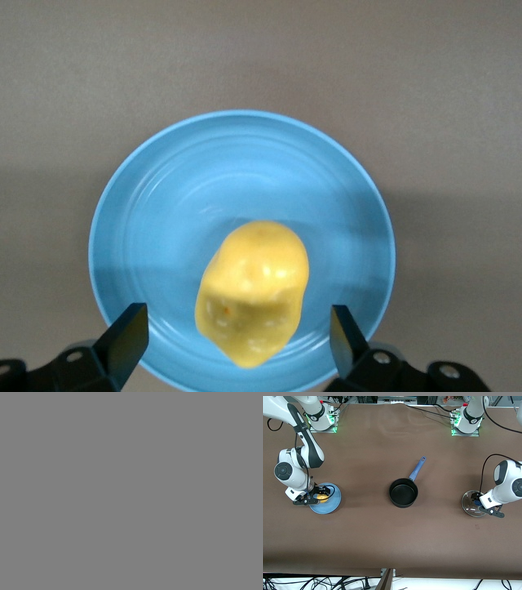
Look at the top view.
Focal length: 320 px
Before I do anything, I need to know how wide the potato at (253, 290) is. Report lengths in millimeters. Around 66 mm, I'd say.
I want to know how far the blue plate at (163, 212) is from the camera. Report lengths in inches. The depth is 8.5 in.
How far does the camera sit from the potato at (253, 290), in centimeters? It's 18.0 cm away.
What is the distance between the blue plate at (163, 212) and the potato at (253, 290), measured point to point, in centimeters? roughly 8.4 cm
